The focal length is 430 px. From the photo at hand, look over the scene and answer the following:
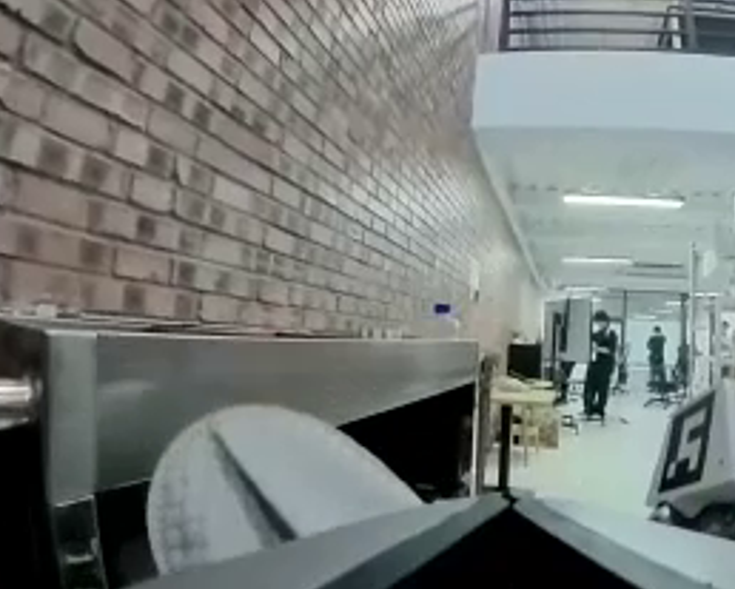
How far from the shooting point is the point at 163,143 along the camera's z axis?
77.4 centimetres

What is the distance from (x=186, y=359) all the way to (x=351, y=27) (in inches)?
54.49

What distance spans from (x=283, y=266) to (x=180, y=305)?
1.108 ft

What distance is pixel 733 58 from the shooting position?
2.00 metres

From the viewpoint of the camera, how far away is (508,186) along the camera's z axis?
12.686 feet

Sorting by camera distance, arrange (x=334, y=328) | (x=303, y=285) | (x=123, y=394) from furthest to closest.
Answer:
(x=334, y=328)
(x=303, y=285)
(x=123, y=394)

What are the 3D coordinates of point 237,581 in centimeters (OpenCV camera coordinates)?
(-2.6, 5.2, 7.3)

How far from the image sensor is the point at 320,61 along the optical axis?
1.18 m

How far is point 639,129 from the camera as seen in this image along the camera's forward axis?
230.0 cm

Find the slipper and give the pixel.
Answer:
(260, 482)

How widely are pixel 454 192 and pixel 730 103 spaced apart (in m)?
1.98

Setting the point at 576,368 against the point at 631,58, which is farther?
the point at 576,368

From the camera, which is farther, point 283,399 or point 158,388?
point 283,399

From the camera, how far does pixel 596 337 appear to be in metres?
4.94

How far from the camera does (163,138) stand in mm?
771

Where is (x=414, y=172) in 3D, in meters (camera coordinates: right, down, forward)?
(0.197, -0.557, 1.921)

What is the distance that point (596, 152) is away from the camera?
2.80 meters

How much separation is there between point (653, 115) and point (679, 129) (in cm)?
19.7
